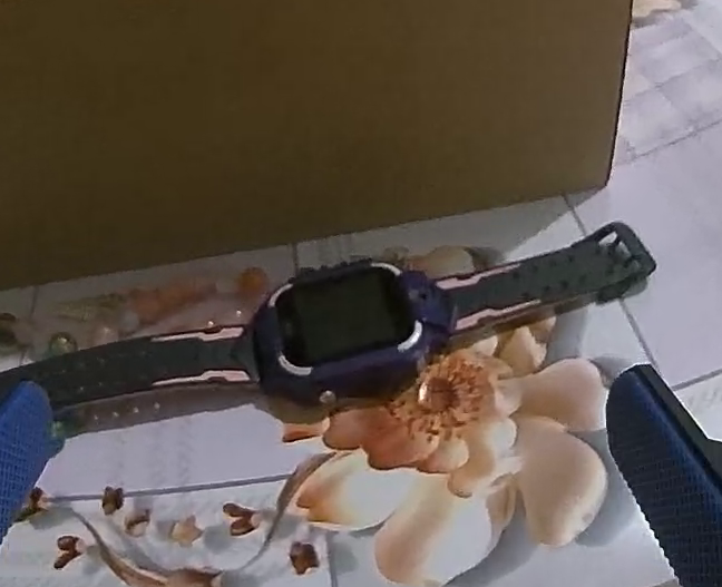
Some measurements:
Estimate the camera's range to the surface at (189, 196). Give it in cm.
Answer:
21.1 cm
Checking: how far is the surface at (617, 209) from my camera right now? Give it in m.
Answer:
0.225 m
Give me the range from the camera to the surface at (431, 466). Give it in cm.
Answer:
17.4 cm
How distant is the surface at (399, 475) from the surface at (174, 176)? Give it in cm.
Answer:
11.1 cm
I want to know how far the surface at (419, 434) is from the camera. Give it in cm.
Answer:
18.1 cm
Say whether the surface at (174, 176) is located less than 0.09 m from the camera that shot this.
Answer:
no
